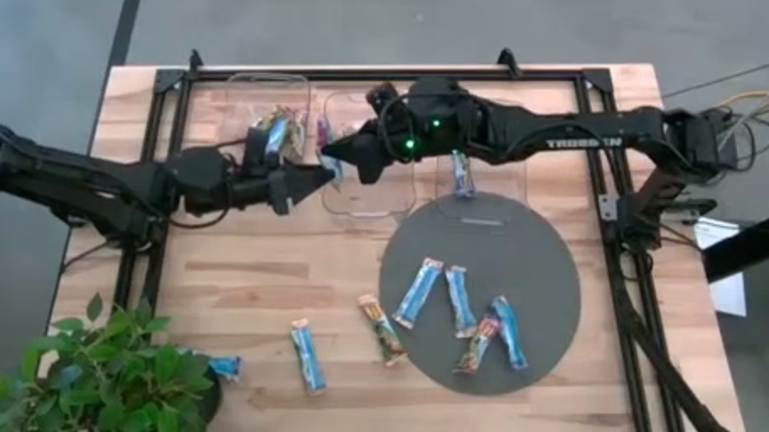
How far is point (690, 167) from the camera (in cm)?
65.6
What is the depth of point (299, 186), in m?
0.779
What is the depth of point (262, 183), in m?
0.769
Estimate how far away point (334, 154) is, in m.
0.784
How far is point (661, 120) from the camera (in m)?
0.657
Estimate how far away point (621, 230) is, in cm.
91.2
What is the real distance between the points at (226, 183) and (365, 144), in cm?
21.9
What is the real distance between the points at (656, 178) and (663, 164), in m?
0.126
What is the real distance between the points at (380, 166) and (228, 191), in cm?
22.4
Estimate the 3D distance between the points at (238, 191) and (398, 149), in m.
0.235
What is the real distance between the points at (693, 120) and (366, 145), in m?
0.422
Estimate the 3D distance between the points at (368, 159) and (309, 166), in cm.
16.5
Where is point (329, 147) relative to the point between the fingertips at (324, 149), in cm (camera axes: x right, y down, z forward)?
0.9, -0.2, -1.5
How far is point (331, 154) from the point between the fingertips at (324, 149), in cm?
1.8
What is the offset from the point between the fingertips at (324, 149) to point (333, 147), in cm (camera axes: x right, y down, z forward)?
1.4, -0.2, -1.8
